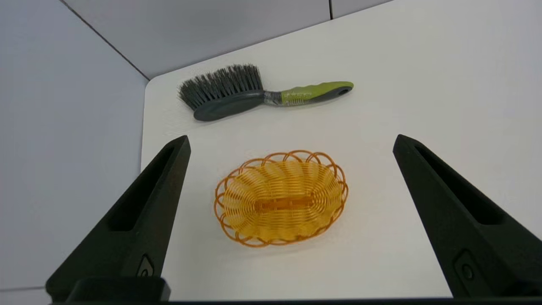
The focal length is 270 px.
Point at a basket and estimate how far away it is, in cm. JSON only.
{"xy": [281, 196], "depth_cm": 40.6}
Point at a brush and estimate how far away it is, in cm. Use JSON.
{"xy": [222, 92], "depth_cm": 46.9}
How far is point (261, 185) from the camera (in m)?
0.415
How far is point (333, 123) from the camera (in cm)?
44.8
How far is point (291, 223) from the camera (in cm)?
38.4
